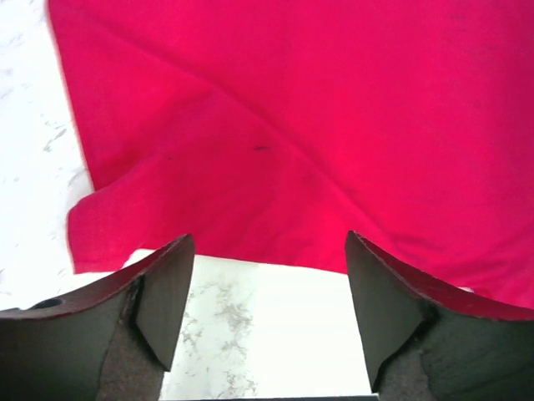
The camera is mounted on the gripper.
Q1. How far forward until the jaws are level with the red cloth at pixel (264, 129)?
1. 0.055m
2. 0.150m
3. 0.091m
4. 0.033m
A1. 2

